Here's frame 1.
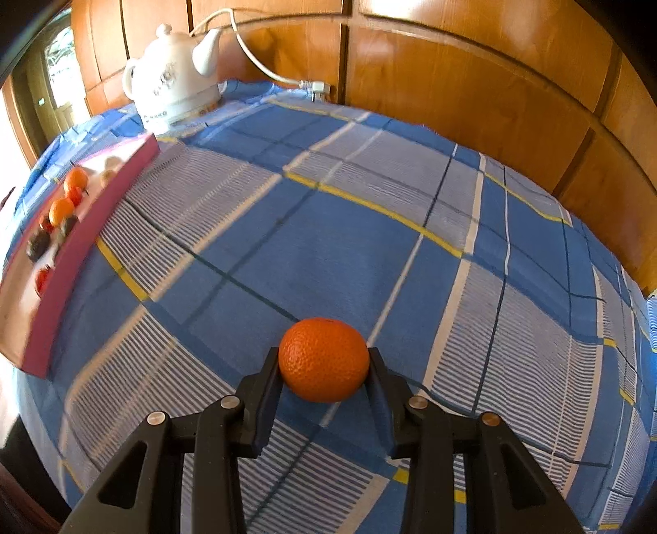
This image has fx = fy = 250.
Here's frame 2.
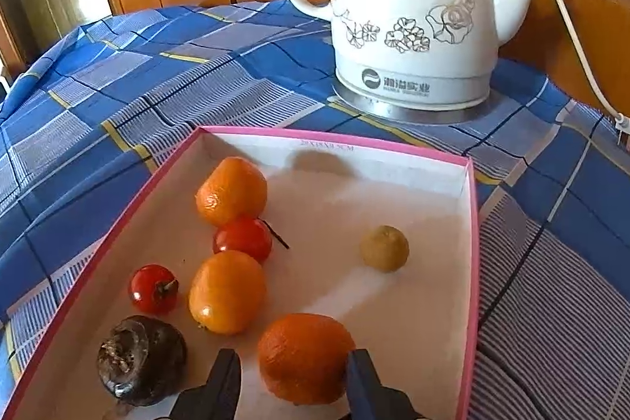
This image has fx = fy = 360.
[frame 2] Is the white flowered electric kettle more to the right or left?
Right.

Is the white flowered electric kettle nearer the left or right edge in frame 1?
Left.

